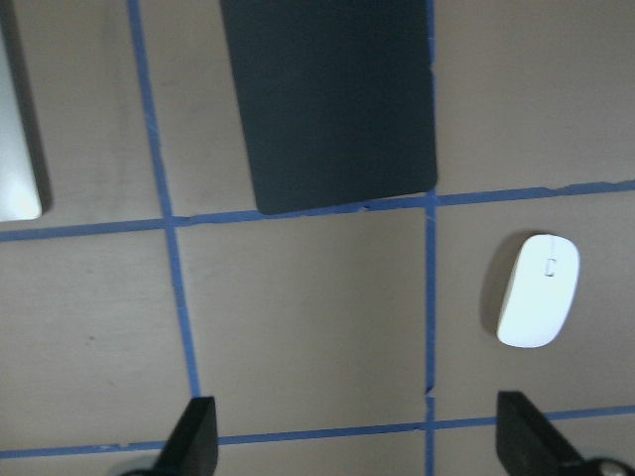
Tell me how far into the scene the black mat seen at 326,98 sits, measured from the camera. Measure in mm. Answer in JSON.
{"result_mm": 389}
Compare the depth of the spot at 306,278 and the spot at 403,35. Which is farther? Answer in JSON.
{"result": "spot at 306,278"}
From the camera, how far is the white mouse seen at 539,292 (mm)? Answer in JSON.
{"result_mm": 416}
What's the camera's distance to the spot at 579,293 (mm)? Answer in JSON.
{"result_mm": 440}
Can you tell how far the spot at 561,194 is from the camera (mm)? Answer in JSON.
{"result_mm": 414}
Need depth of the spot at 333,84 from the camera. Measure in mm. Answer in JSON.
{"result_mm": 386}
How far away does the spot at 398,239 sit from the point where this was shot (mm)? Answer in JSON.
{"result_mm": 425}
